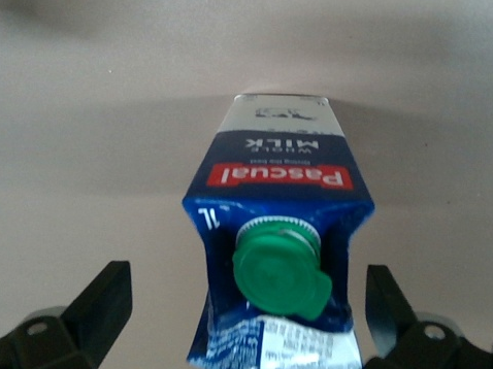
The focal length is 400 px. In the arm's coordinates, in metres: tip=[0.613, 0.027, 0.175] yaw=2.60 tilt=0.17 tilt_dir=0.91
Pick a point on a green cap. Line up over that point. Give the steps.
Green cap: pixel (278, 277)
Spot straight below the gripper: (249, 286)
Gap right in the picture ~ 0.013 m
Gap up in the picture ~ 0.019 m
Picture right, in the arm's axes = (cos(yaw), sin(yaw)) = (cos(2.60), sin(2.60)) = (-0.857, 0.516)
Picture up, in the arm's axes = (-sin(yaw), cos(yaw)) = (-0.516, -0.857)
Move = gap right * picture right + gap up * picture up = 0.013 * (-0.857, 0.516) + 0.019 * (-0.516, -0.857) = (-0.021, -0.010) m
Target = tip + move = (0.613, 0.027) + (-0.021, -0.010) = (0.592, 0.017) m
Length of the move = sqrt((-0.021)**2 + (-0.010)**2) = 0.023 m
Lined up before moving (within 0.02 m)? 0.023 >= 0.02, so no
